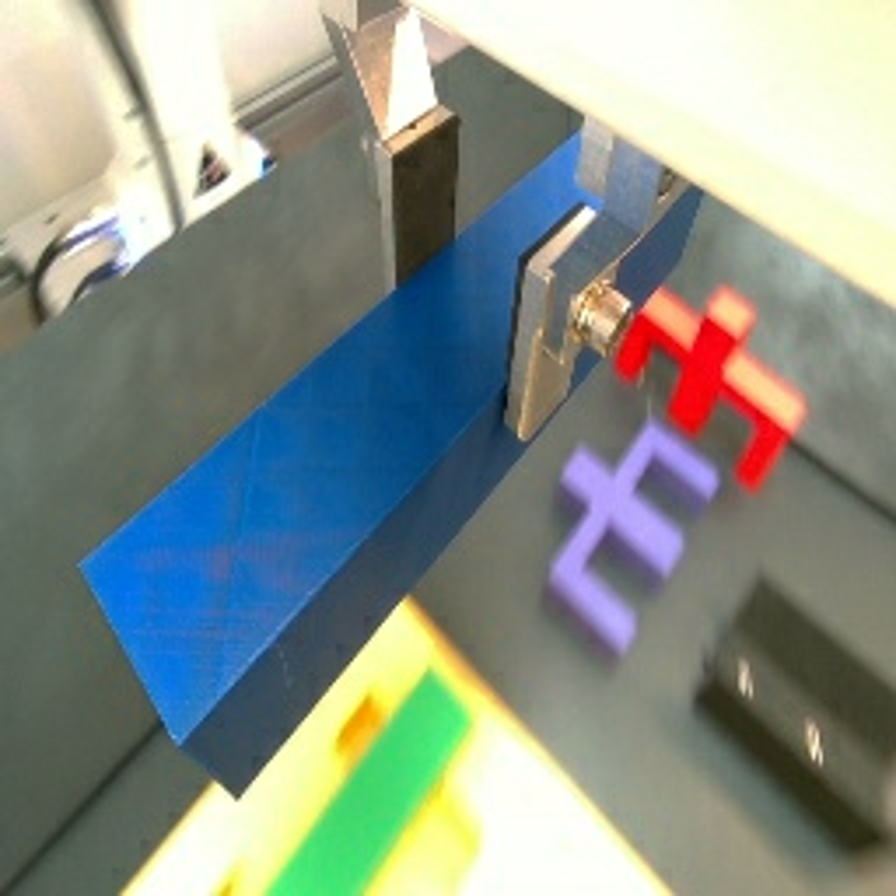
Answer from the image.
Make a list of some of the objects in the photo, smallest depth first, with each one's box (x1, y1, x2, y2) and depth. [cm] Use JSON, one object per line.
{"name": "green block", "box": [270, 672, 472, 896], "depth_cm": 30.8}
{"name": "black rectangular block", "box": [696, 581, 896, 847], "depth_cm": 39.1}
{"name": "purple plastic part", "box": [550, 420, 721, 658], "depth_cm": 44.7}
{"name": "red plastic part", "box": [616, 287, 805, 490], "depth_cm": 46.2}

